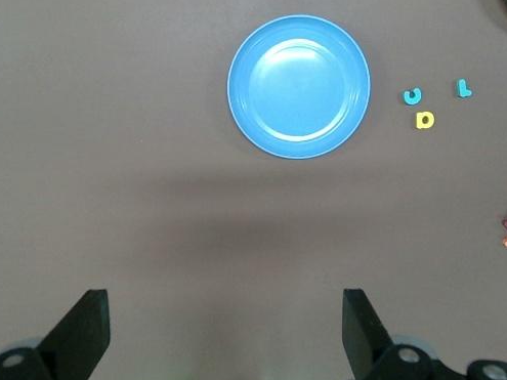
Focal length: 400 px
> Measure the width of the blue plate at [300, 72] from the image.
about 20 centimetres
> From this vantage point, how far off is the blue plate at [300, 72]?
about 56 centimetres
